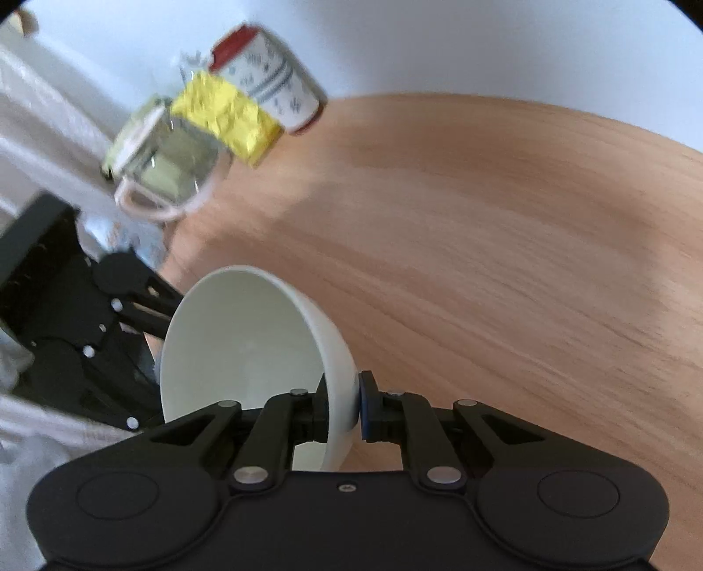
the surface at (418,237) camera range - 10.3 inches
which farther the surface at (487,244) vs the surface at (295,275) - the surface at (295,275)
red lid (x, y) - (233,46)
